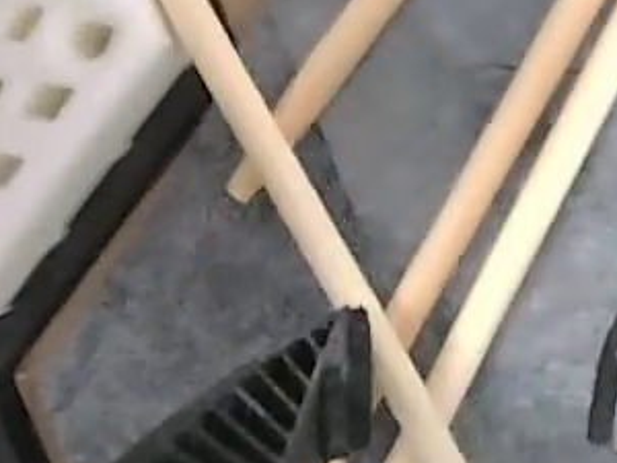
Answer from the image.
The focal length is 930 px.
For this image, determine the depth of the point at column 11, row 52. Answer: Approximately 12.0 centimeters.
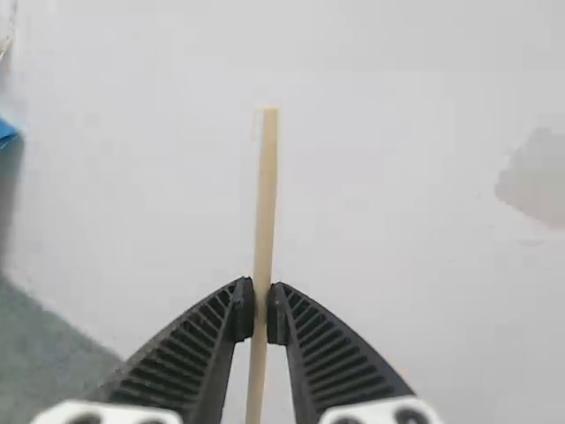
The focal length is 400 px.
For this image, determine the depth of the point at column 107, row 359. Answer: Approximately 45.5 centimeters.
